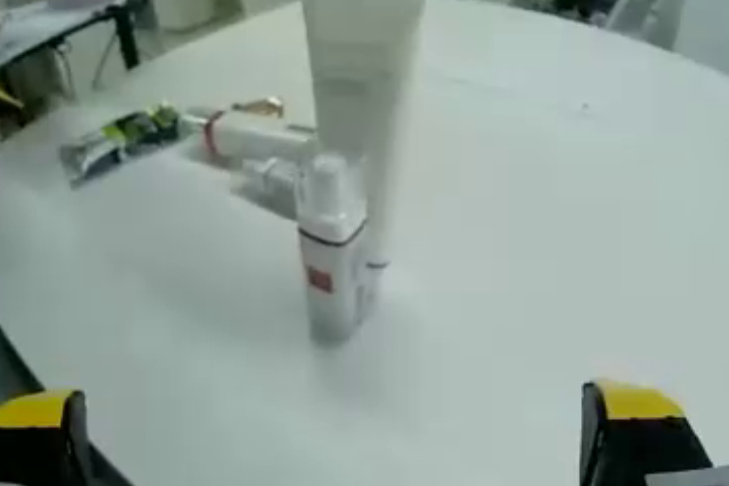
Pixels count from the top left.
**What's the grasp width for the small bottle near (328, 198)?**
Close to 0.030 meters.

